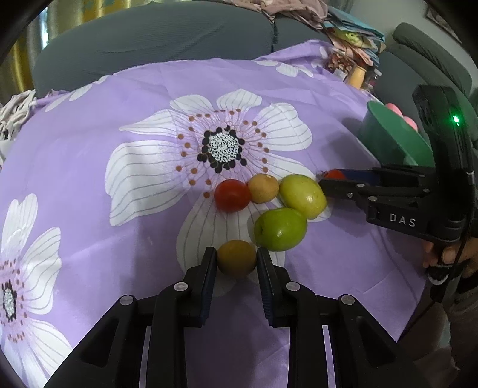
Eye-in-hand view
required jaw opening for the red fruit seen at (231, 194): 29 mm
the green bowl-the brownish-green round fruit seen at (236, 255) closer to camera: the brownish-green round fruit
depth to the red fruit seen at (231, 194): 141 mm
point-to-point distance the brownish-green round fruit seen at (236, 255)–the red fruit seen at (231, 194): 51 mm
